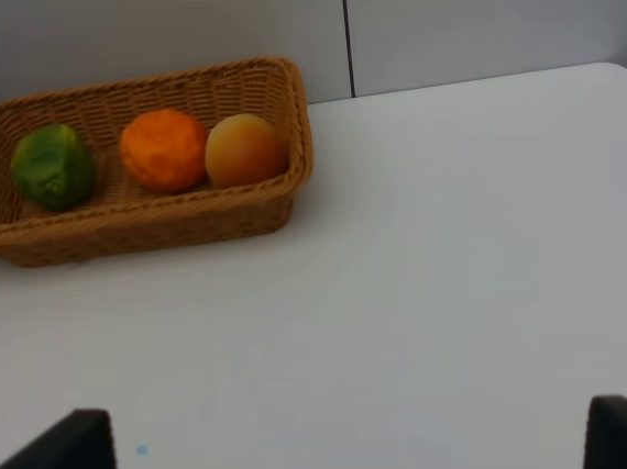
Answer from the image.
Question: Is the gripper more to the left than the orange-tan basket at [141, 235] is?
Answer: No.

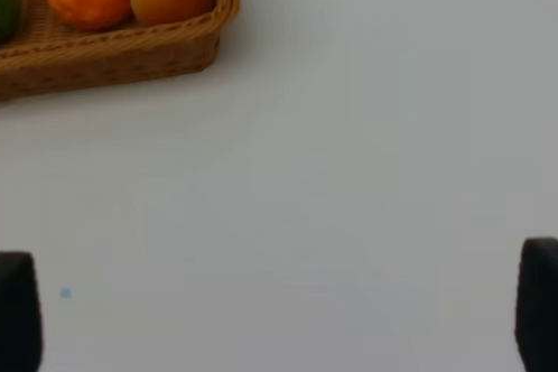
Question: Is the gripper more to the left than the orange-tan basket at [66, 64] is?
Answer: No.

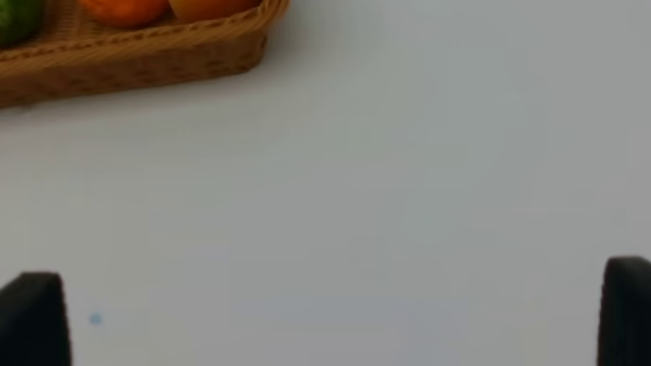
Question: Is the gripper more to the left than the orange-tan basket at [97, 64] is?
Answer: No.

